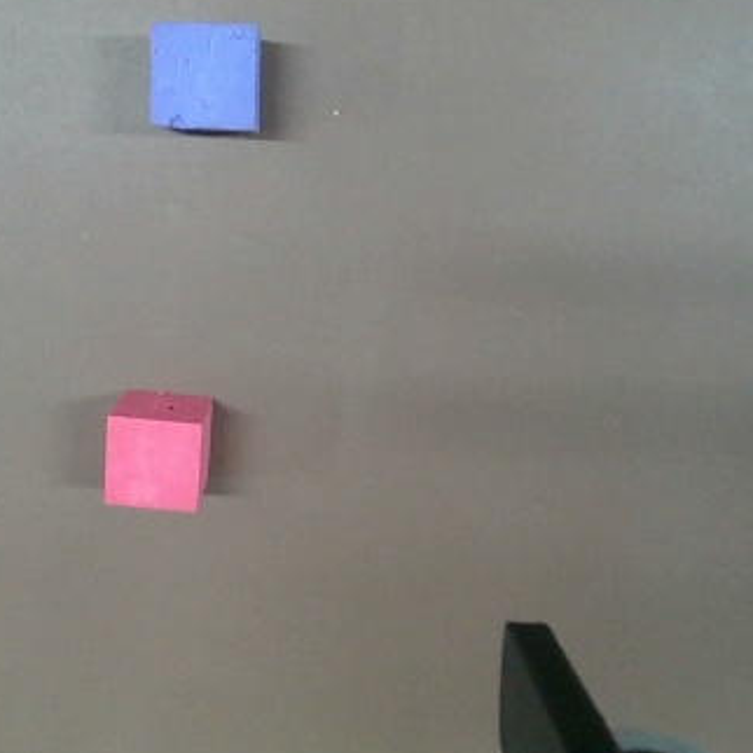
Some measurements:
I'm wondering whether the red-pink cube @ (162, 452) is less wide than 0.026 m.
no
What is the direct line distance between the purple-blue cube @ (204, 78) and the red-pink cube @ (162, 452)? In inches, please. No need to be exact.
About 9 in, straight-line.
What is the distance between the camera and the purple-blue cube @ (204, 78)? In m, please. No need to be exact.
That's 0.52 m.
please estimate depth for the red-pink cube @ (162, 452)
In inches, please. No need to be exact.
Its depth is about 22 in.
